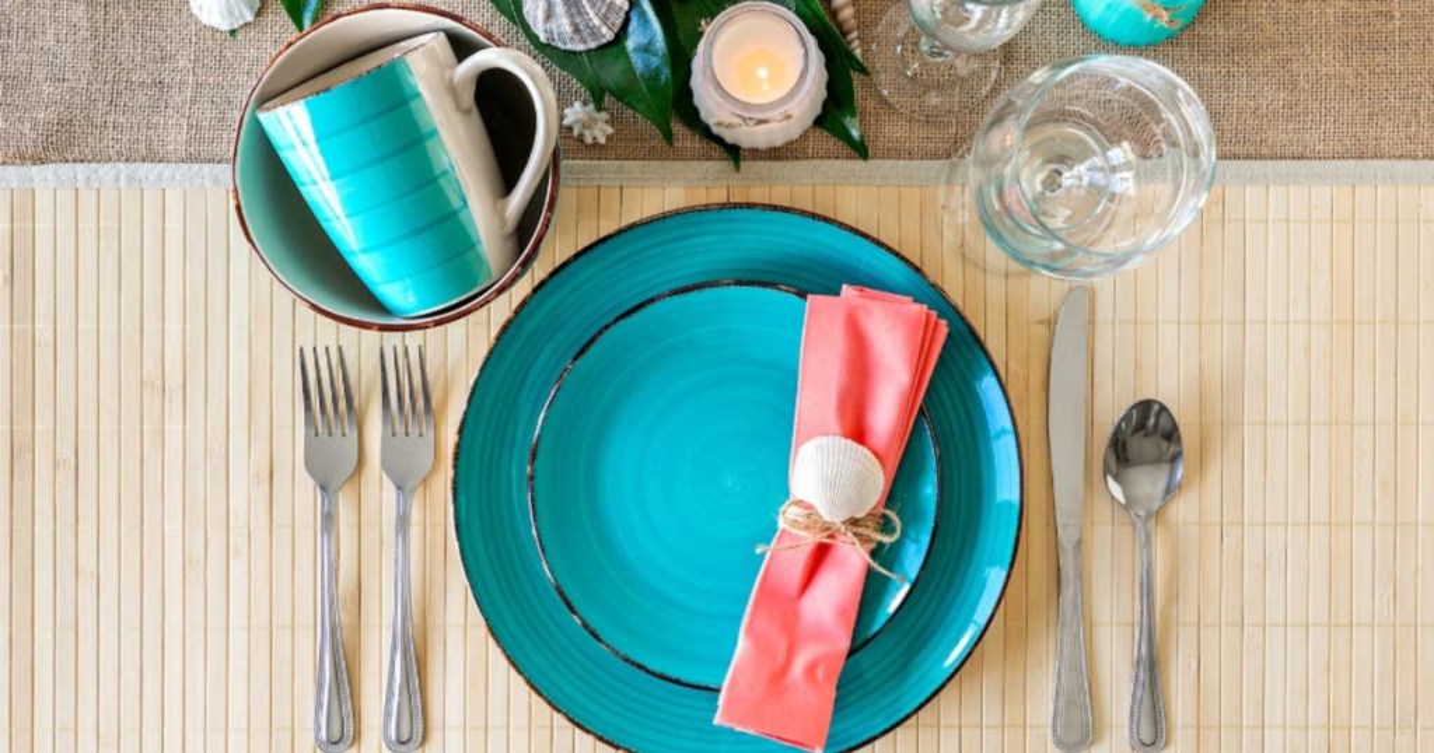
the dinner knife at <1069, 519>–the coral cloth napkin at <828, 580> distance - 13.3 centimeters.
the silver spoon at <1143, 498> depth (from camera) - 65.9 centimeters.
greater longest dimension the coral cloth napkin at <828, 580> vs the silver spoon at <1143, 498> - The coral cloth napkin.
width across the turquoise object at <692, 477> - 19.3 centimeters.
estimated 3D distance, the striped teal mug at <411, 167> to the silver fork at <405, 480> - 18.5 centimeters.
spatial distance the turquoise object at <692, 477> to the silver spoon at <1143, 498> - 22.6 centimeters.
